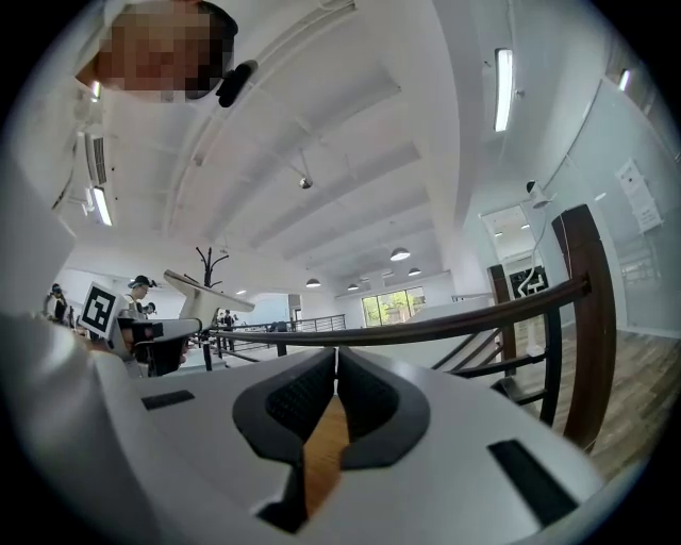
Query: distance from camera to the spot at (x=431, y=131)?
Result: Around 131.1 cm.
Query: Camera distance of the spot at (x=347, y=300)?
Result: It's 685.5 cm away.
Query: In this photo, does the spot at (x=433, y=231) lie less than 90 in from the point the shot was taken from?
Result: No
